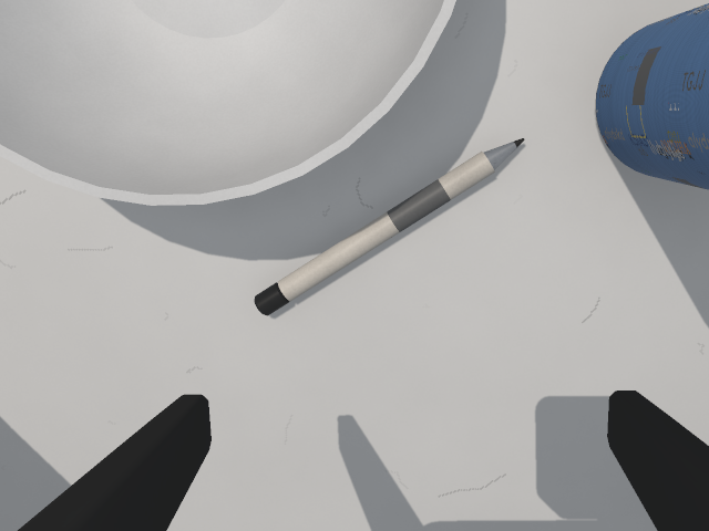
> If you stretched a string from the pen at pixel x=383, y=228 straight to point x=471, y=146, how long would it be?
The estimated distance from point x=471, y=146 to the pen at pixel x=383, y=228 is 43 mm.
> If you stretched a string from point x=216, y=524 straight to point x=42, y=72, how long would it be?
The estimated distance from point x=42, y=72 to point x=216, y=524 is 181 mm.
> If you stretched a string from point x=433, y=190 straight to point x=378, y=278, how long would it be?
The estimated distance from point x=378, y=278 to point x=433, y=190 is 40 mm.
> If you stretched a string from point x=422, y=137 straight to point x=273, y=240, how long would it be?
The estimated distance from point x=273, y=240 to point x=422, y=137 is 66 mm.
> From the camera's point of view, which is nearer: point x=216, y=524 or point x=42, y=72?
Comparing how far point x=216, y=524 and point x=42, y=72 are from the camera, the nearer is point x=42, y=72.
